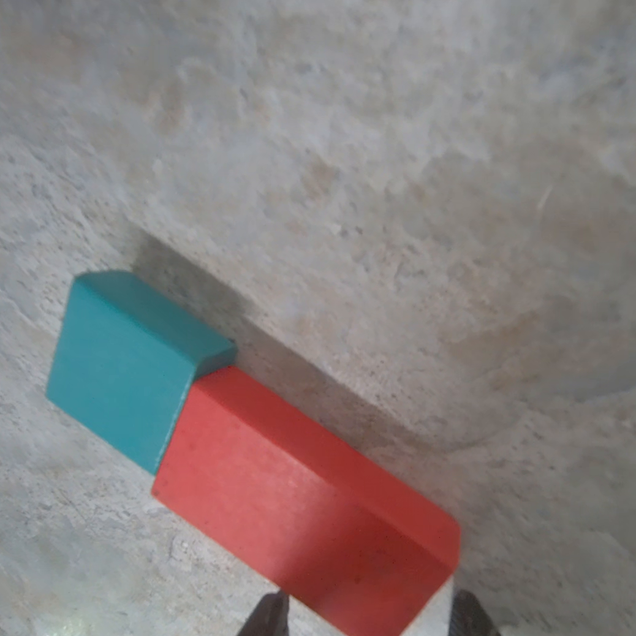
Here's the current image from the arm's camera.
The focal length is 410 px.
What is the distance between the camera and the long red block at (305,495), in cm? Answer: The long red block at (305,495) sits about 8.1 centimetres away.
What gripper opening do I need for the teal block at (127,362), in cm? Answer: That'd be about 3.0 centimetres.
At what distance from the camera does the teal block at (127,362) appear, in cm? Answer: I'd say 8.3 centimetres.
